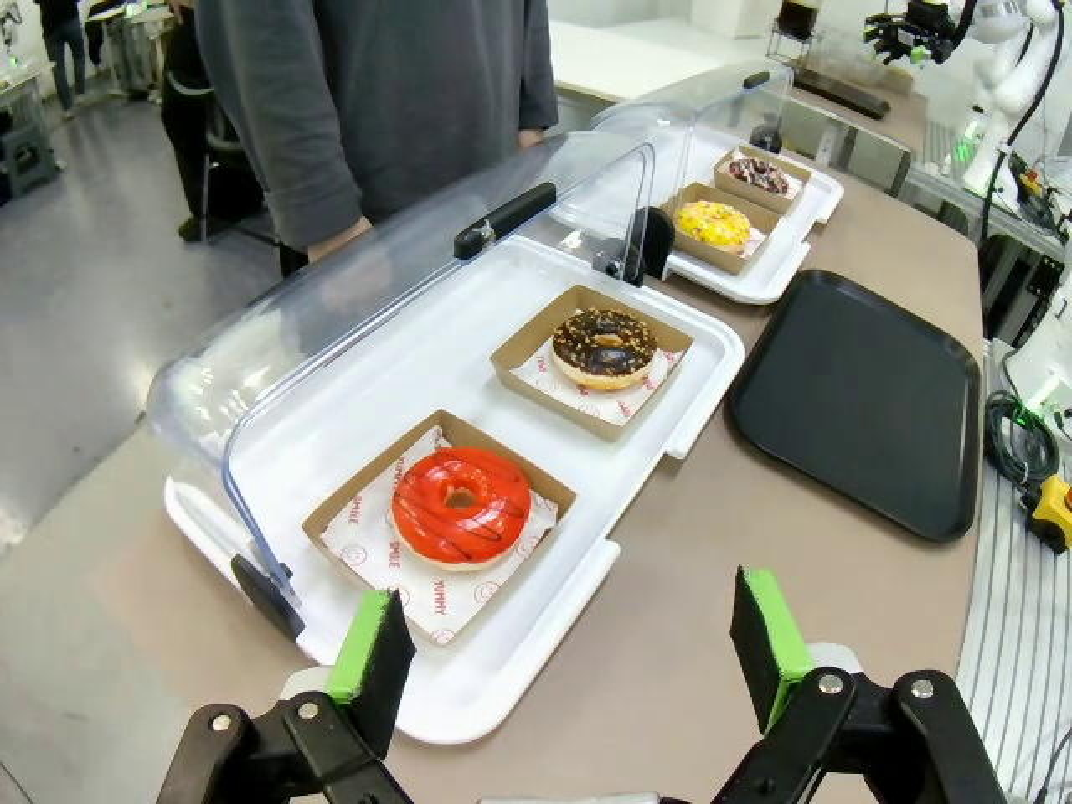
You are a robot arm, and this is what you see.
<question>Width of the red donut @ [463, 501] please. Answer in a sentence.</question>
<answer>From the image, the width of the red donut @ [463, 501] is estimated at 9.0 centimeters.</answer>
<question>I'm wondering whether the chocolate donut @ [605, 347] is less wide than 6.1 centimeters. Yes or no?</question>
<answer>No.</answer>
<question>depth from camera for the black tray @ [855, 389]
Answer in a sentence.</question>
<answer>The black tray @ [855, 389] is at a depth of 56.8 centimeters.</answer>
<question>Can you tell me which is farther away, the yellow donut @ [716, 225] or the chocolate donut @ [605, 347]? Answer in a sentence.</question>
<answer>Between the yellow donut @ [716, 225] and the chocolate donut @ [605, 347], the greater distance from the camera belongs to the yellow donut.</answer>
